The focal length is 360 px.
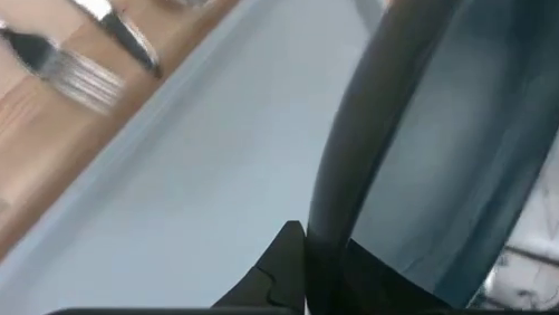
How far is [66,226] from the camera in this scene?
9.27 inches

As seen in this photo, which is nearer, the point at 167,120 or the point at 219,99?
the point at 167,120

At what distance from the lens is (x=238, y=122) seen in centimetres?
31.7

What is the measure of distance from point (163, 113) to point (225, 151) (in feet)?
0.214

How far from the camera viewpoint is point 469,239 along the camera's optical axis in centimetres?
19.5

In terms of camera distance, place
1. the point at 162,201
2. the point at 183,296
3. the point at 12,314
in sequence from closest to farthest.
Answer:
the point at 12,314 → the point at 162,201 → the point at 183,296

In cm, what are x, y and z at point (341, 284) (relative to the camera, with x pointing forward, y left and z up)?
(7.1, -1.2, -2.5)

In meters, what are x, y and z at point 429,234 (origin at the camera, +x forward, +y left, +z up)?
(0.174, -0.072, -0.037)

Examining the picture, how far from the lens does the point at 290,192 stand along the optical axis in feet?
1.222

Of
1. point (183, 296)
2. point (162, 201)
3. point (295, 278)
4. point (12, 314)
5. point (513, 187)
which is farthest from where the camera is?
point (183, 296)

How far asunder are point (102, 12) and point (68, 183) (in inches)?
4.48

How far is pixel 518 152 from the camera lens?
0.194 meters

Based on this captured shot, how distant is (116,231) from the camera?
0.260m

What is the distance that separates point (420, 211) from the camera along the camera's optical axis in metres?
0.164

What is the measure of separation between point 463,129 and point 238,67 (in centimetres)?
19.7

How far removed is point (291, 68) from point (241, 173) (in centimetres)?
11.1

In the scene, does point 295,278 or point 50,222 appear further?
point 50,222

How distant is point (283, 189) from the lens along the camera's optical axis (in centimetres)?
36.6

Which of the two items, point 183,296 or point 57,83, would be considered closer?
point 57,83

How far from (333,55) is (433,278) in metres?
0.262

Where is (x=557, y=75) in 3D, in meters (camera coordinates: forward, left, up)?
(0.186, -0.140, 0.041)

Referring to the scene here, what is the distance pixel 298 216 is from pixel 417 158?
245 mm

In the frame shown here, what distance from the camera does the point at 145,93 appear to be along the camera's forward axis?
26.2cm
